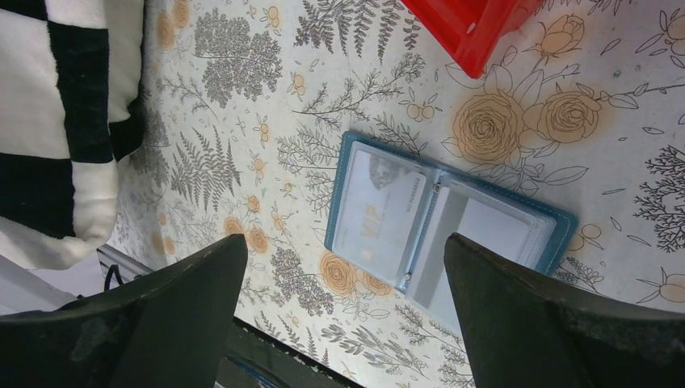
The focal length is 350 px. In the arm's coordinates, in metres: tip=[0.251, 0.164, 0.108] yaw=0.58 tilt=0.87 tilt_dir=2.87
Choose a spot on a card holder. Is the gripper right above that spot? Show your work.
Card holder: pixel (440, 218)
Spot straight below the gripper: (435, 196)
Offset right in the image ≈ 0.005 m
Offset up in the image ≈ -0.013 m
Image right, in the arm's axes = (cos(yaw), sin(yaw)) = (cos(0.58), sin(0.58)) = (0.836, 0.548)
Image up, in the arm's axes = (-sin(yaw), cos(yaw)) = (-0.548, 0.836)
Move = offset right × image right + offset up × image up = 0.005 × (0.836, 0.548) + (-0.013) × (-0.548, 0.836) = (0.011, -0.008) m
Goal = tip + move = (0.251, 0.164) + (0.011, -0.008) = (0.262, 0.156) m
Length of the move = √(0.011² + (-0.008)²) = 0.014 m
Lined up (within 0.02 m)? 0.014 < 0.02, so yes
